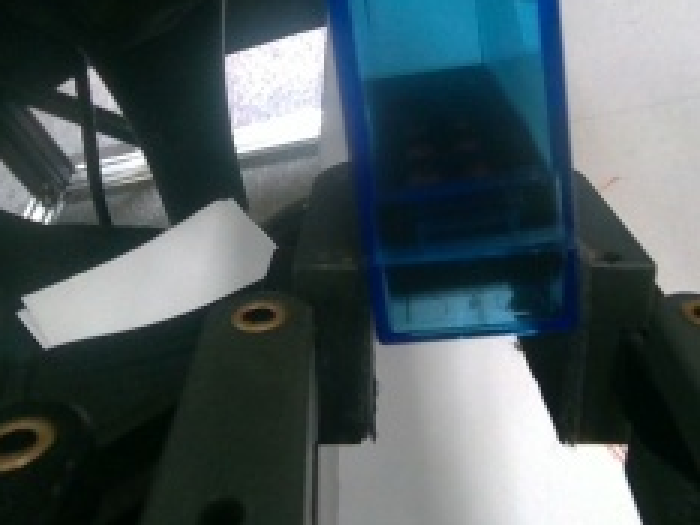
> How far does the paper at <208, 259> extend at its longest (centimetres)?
10.4 centimetres, roughly.
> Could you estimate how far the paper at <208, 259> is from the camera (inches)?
The paper at <208, 259> sits about 12.0 inches away.
